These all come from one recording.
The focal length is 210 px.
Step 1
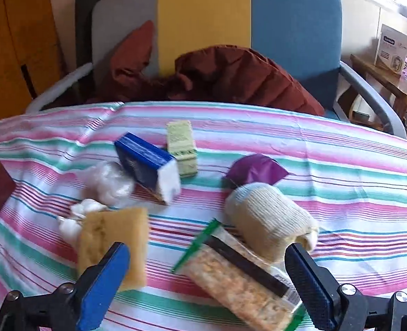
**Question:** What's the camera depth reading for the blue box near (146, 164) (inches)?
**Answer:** About 7.3 inches.

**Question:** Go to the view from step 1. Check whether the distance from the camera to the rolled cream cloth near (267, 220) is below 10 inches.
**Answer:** Yes

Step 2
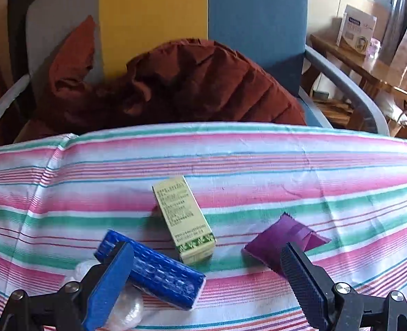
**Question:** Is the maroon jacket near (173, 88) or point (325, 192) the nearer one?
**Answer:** Closer: point (325, 192)

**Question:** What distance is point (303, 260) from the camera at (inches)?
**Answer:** Somewhere near 3.3 inches.

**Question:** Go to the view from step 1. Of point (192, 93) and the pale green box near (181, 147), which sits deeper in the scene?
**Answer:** Probably point (192, 93).

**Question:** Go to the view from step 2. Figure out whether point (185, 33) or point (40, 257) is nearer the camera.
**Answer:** Should be point (40, 257).

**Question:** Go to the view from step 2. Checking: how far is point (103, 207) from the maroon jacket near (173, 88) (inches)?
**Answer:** Somewhere around 11.5 inches.

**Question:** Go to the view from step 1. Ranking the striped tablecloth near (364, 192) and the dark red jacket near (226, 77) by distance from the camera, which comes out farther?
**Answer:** Probably the dark red jacket.

